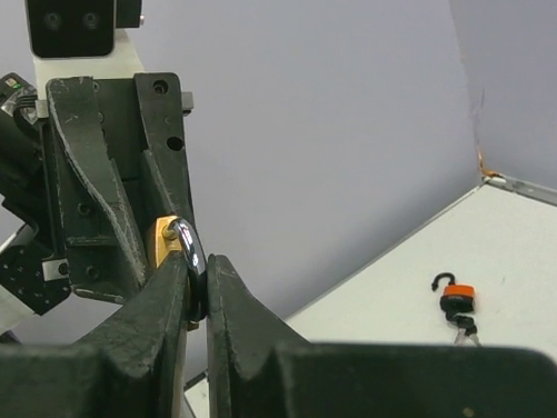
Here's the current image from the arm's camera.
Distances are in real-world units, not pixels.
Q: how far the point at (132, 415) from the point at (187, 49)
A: 682 mm
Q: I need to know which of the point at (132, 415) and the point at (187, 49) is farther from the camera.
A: the point at (187, 49)
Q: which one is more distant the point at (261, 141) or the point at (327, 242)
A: the point at (327, 242)
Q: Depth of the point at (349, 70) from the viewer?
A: 819 mm
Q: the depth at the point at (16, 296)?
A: 327 mm
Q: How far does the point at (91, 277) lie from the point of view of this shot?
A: 199 mm
